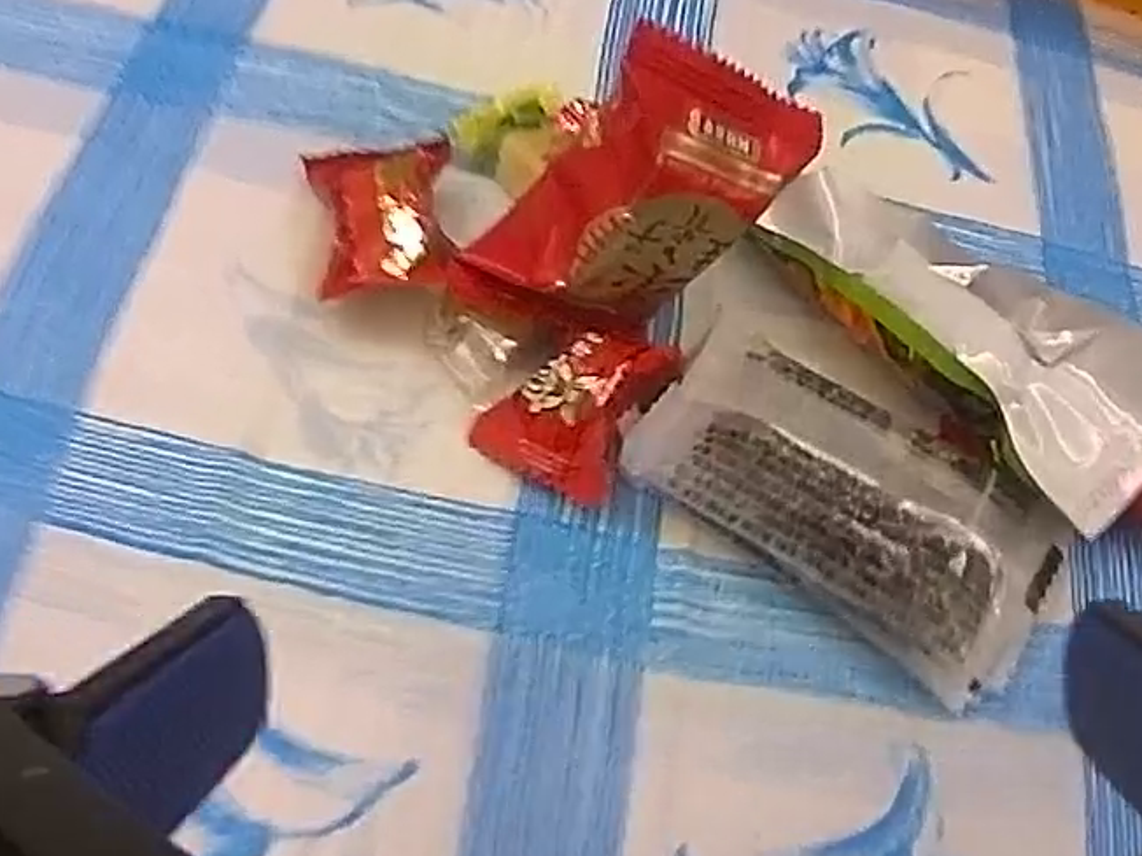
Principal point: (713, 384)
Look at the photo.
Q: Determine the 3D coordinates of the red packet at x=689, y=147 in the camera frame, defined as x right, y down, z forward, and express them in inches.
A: (0.1, -1.0, 9.1)
